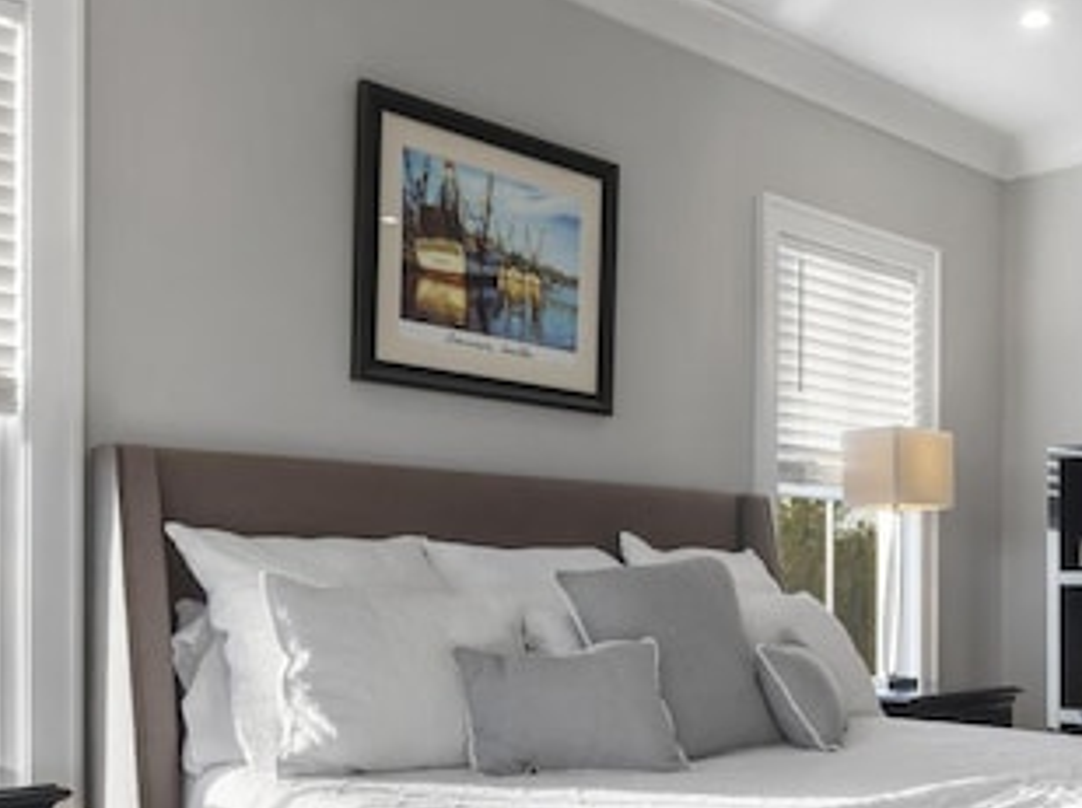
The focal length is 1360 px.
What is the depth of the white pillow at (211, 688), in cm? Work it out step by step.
Edge pixels: (186, 600), (215, 769)
Real size ≈ 35.1 cm
Size in the image = sqrt((215 - 186)^2 + (769 - 600)^2) = 171 px
Depth = focal length * real size / size in the image = 1360 * 35.1 / 171 = 279.2 cm
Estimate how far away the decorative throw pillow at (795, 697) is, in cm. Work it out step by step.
Edge pixels: (782, 643), (823, 751)
Real size ≈ 26.7 cm
Size in the image = sqrt((823 - 782)^2 + (751 - 643)^2) = 116 px
Depth = focal length * real size / size in the image = 1360 * 26.7 / 116 = 313.0 cm
